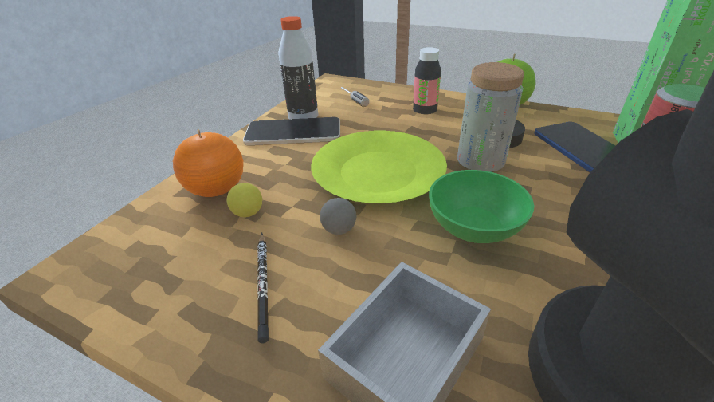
> In this image, which is closer: the jar at pixel column 489, row 116 or the bottle at pixel column 297, row 71?
The jar
> What's the z-distance of the tray at pixel column 404, row 341 from the camera?
Roughly 31.4 centimeters
> Distance of pixel column 208, row 340 from the lens?
Roughly 32.5 centimeters
> Estimate the camera's range to the screwdriver at pixel column 358, row 97.
Roughly 68.2 centimeters
> Determine whether pixel column 389, row 356 is positioned at a distance of less than 60 centimeters from the camera. Write 1 for yes and 0 for no.
1
> Who is nearer to the camera, pixel column 330, row 253 or pixel column 389, row 384?
Pixel column 389, row 384
> What depth does the camera see pixel column 703, row 3 at?
Roughly 41.9 centimeters
